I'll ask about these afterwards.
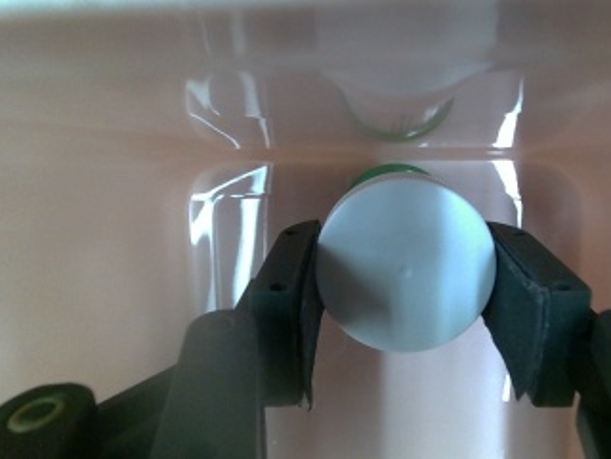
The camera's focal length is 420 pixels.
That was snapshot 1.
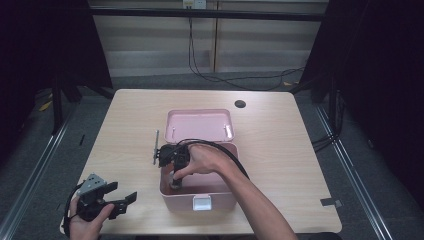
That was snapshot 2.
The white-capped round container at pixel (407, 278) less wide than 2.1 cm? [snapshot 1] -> No
